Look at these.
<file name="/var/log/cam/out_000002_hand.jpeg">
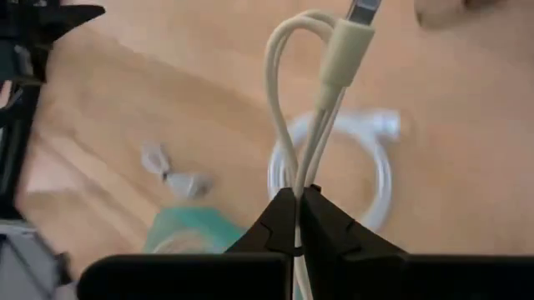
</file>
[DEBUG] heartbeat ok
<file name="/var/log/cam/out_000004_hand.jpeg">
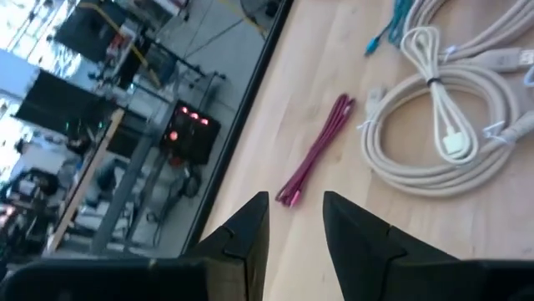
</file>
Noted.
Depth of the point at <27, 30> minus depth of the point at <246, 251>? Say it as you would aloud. One hundred fifteen inches.
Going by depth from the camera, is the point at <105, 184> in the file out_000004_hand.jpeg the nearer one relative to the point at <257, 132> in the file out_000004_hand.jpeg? No.
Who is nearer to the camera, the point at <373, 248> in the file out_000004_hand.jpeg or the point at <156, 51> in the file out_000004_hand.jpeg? The point at <373, 248> in the file out_000004_hand.jpeg.
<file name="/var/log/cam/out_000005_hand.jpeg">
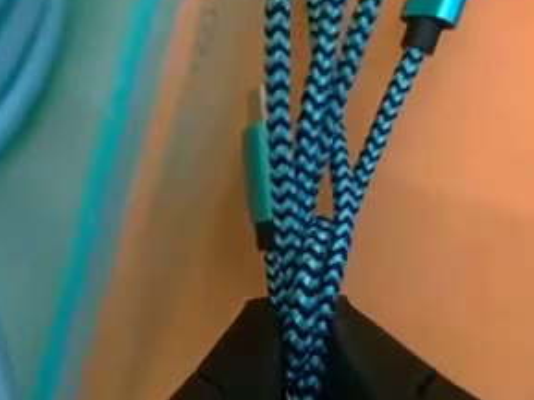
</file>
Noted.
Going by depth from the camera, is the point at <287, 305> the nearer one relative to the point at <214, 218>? Yes.
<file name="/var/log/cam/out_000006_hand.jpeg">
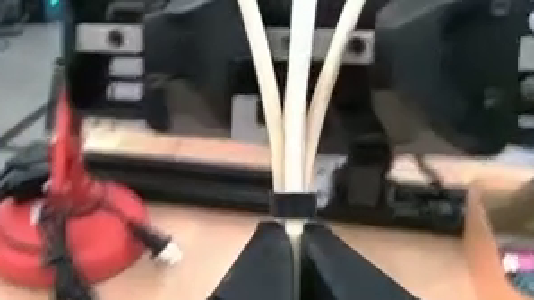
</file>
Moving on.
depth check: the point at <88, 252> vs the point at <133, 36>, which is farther The point at <88, 252>.
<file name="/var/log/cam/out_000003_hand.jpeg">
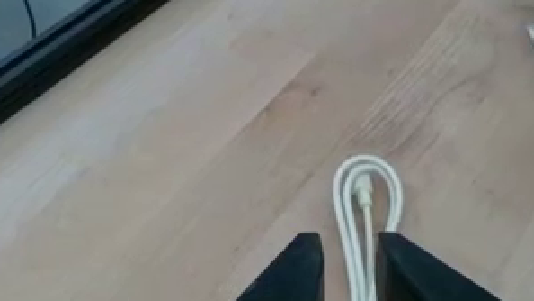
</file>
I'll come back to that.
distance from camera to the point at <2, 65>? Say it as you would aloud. Thirteen inches.
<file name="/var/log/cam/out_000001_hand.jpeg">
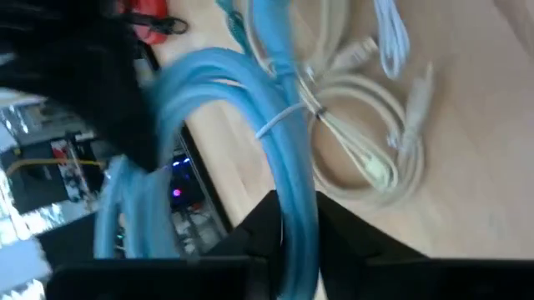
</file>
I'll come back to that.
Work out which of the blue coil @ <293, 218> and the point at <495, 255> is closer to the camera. The blue coil @ <293, 218>.
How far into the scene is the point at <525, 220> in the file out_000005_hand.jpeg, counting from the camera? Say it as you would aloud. Five inches.
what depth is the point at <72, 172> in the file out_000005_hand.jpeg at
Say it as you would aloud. Five inches.
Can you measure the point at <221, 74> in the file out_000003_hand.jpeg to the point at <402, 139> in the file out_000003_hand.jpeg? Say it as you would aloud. Four inches.
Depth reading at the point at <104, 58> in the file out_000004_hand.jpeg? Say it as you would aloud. One hundred inches.
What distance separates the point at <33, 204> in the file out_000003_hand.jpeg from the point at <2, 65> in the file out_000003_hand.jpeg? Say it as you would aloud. Four inches.
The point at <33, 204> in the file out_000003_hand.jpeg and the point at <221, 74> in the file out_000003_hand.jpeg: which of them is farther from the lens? The point at <221, 74> in the file out_000003_hand.jpeg.
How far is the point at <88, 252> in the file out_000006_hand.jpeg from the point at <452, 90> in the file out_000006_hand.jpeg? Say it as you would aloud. Fifteen inches.
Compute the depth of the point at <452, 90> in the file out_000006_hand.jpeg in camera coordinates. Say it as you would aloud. Six inches.
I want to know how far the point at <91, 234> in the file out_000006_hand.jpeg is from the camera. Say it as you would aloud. Nineteen inches.
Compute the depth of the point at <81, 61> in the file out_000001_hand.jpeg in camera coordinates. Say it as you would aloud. Five inches.
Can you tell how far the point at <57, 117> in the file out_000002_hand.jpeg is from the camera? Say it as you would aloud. Twenty-one inches.
